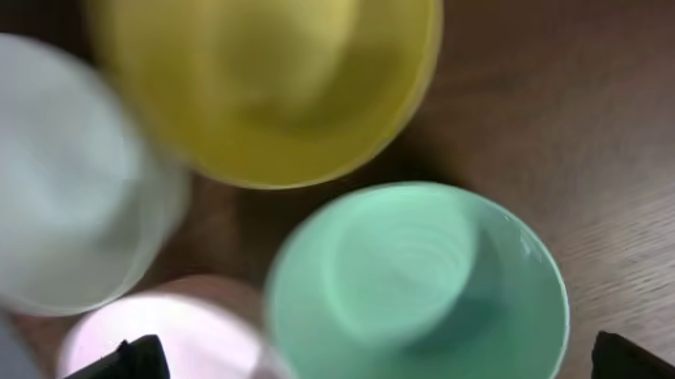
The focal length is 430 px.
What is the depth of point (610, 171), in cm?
18.9
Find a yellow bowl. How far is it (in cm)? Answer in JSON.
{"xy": [271, 62], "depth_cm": 19.5}
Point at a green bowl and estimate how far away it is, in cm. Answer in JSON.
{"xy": [419, 305], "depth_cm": 21.8}
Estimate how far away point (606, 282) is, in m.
0.202
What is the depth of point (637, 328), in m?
0.207
